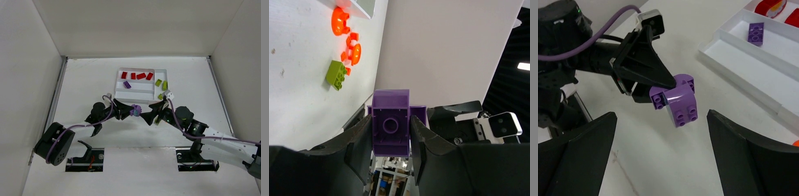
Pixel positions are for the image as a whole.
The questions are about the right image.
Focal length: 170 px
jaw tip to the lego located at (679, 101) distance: 2.4 inches
